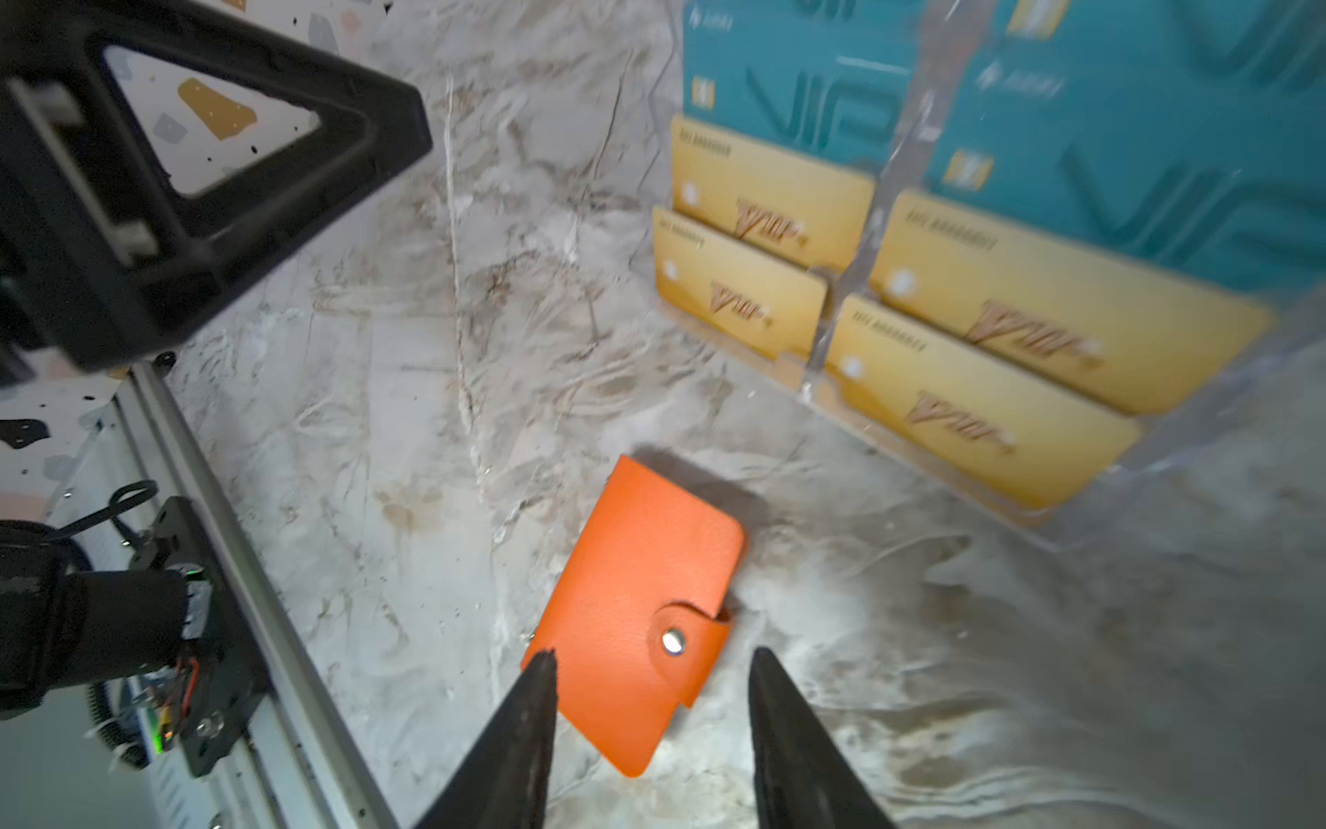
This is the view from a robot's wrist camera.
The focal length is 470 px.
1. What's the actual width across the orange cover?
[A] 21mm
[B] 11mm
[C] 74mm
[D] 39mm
[C] 74mm
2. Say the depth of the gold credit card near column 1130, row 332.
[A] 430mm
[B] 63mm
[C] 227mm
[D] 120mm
[D] 120mm
